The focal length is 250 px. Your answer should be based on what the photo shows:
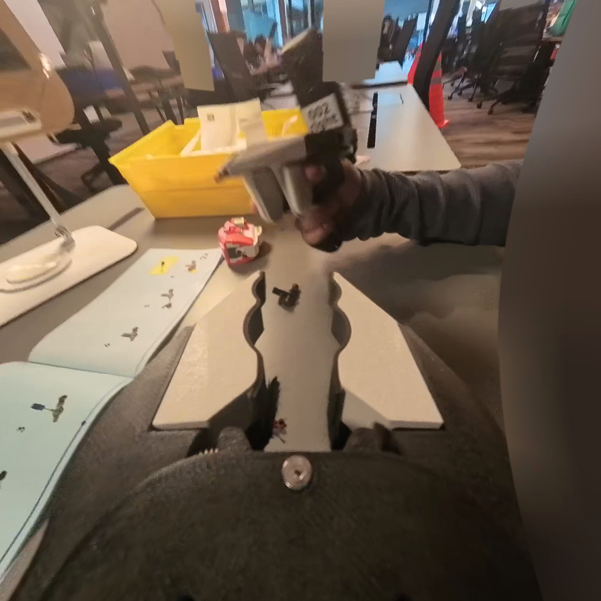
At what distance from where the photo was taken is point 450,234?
30.5cm

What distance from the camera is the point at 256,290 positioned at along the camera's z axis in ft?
0.384

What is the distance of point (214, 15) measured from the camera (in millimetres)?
4419

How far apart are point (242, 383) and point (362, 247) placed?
292 mm

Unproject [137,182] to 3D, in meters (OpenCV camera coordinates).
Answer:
(-0.256, -0.186, 0.396)

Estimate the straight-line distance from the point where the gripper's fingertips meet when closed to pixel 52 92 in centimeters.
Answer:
43.7

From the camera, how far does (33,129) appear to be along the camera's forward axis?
29.9 cm

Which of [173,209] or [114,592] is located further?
[173,209]

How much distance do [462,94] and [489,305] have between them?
232.46 inches

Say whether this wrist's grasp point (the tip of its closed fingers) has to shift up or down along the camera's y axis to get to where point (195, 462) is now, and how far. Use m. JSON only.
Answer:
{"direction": "down", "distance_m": 0.048}

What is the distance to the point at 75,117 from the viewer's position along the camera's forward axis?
1944 millimetres

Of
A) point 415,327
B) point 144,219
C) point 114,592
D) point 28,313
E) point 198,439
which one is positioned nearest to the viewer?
point 114,592

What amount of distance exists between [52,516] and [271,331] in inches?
6.86

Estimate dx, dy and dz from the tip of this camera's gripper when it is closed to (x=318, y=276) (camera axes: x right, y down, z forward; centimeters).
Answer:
(2.1, -1.3, 14.5)

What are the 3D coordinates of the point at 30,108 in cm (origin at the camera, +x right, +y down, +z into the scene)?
(-32.7, -23.2, 30.5)

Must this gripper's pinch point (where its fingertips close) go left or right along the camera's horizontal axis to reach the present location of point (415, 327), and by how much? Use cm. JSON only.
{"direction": "right", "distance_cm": 10.6}

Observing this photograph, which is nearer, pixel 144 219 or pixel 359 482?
pixel 359 482

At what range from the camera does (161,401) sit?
6.7cm

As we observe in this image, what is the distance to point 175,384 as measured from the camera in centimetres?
7.2

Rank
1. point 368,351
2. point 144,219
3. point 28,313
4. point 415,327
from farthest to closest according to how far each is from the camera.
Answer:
1. point 144,219
2. point 28,313
3. point 415,327
4. point 368,351

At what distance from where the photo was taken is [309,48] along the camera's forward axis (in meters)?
0.222

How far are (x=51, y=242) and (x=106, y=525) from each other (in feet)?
1.773

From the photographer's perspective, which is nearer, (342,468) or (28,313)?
(342,468)

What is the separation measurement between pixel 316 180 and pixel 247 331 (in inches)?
6.96

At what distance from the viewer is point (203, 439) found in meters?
0.061

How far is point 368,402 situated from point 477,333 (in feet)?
0.677

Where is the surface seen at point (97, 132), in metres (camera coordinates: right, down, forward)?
(-1.758, -1.454, 2.187)
